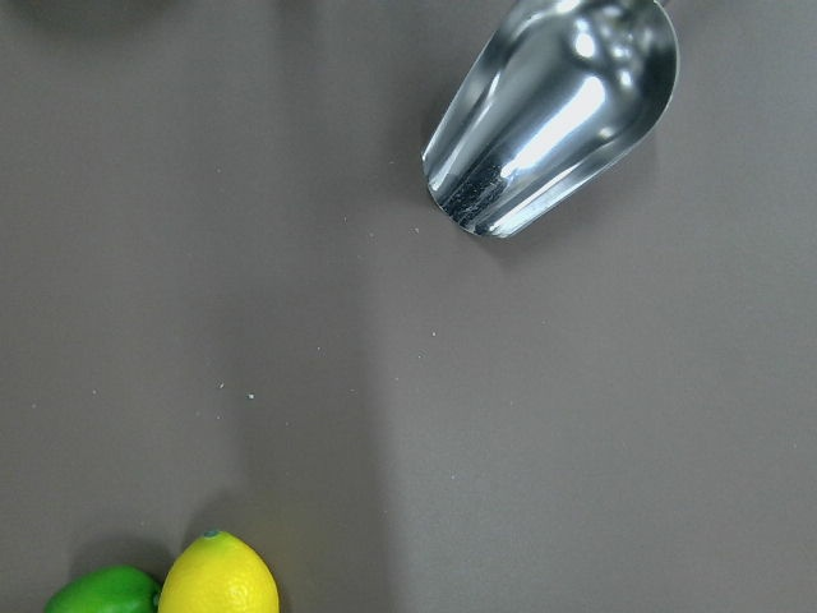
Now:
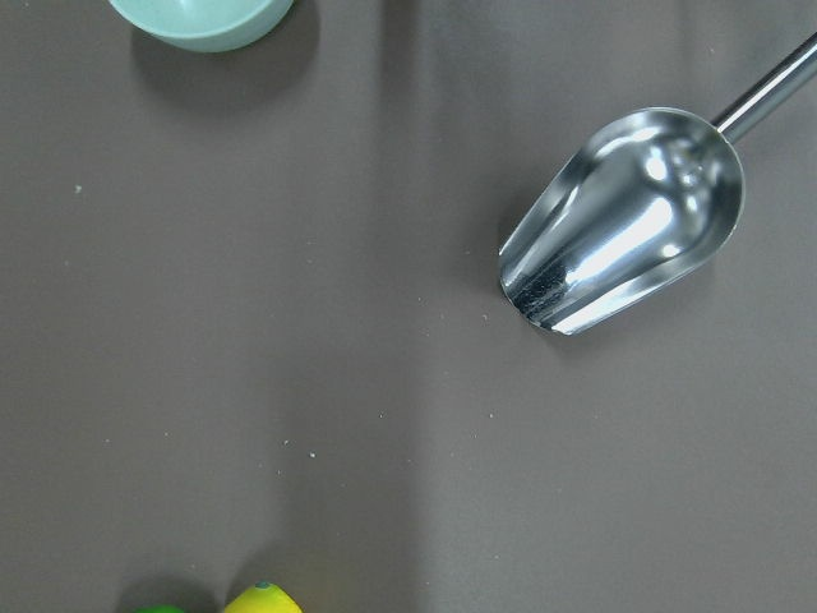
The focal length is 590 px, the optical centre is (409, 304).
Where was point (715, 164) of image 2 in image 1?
[647, 31]
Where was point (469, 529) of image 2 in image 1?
[422, 452]
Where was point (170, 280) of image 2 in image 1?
[72, 227]
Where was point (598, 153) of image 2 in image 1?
[517, 33]
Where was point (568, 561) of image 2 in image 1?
[527, 473]
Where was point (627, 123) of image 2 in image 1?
out of view
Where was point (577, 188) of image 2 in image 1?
[499, 75]
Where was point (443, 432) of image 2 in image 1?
[385, 356]
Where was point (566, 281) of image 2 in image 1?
[499, 181]
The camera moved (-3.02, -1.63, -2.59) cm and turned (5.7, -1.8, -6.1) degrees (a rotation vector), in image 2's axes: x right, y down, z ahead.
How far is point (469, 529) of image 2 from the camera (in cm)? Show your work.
In image 1: (422, 452)
Lens distortion: small
With the camera's turn undone = (422, 452) rotated by (-5.7, 1.8, 6.1) degrees = (422, 518)
Parallax in x = 422 - 469 = -47 px
Pixels from centre = 422 - 409 = 13 px
Depth = (focal length * move right - pixels from centre * move ahead) / parallax = (590 * (-3.02) - 13 * (-2.59)) / (-47) = (-1781.8 - (-33.67)) / (-47) = -1748.13 / (-47) = 37.2 cm
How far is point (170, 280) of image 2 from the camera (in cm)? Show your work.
In image 1: (72, 227)
Lens distortion: small
With the camera's turn undone = (72, 227) rotated by (-5.7, 1.8, 6.1) degrees = (106, 253)
Parallax in x = 106 - 170 = -64 px
Pixels from centre = 106 - 409 = -303 px
Depth = (focal length * move right - pixels from centre * move ahead) / parallax = (590 * (-3.02) - (-303) * (-2.59)) / (-64) = (-1781.8 - 784.77) / (-64) = -2566.57 / (-64) = 40.1 cm
